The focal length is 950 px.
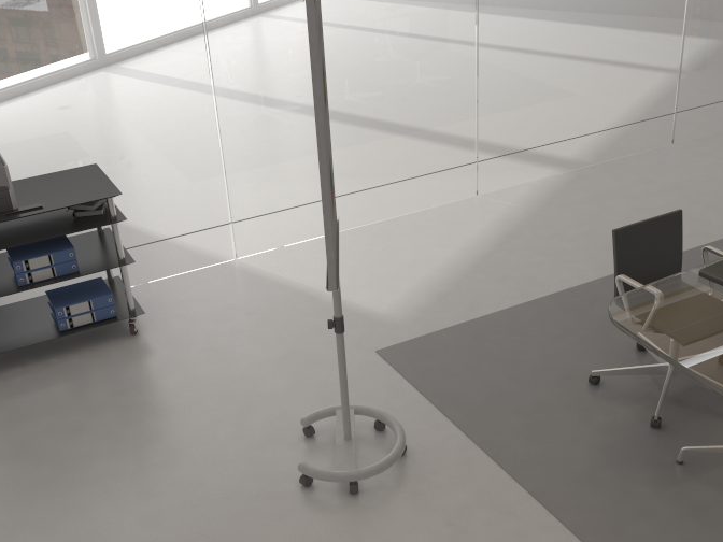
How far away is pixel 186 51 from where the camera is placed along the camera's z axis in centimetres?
559

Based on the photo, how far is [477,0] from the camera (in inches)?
252

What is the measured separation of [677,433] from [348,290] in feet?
7.19

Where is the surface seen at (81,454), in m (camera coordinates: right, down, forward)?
(-1.31, 0.86, 4.44)

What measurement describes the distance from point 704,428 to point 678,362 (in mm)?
973

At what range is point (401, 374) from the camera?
4892 mm

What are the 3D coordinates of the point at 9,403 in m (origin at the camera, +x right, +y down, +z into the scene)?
(-1.80, 0.68, 4.86)

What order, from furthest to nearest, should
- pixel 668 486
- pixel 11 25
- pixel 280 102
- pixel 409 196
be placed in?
pixel 409 196
pixel 280 102
pixel 11 25
pixel 668 486

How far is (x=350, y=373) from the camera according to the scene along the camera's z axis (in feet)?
16.2

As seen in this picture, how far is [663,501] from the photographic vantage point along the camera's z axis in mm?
3913

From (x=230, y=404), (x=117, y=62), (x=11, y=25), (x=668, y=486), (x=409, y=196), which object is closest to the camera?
(x=668, y=486)

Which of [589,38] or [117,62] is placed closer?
[117,62]

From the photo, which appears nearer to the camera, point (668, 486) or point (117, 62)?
point (668, 486)

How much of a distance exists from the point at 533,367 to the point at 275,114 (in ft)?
7.63

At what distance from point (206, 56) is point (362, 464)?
2.70 metres

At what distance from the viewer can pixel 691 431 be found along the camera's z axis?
14.2ft

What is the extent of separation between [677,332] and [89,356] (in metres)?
3.13

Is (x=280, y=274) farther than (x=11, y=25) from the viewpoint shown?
Yes

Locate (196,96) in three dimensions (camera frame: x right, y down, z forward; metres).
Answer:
(-0.98, -1.03, 5.72)

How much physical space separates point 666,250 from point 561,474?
1.26 metres

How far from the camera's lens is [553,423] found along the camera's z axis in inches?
175

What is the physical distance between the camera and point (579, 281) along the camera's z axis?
18.7 ft

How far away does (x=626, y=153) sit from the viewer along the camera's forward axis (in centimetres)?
753
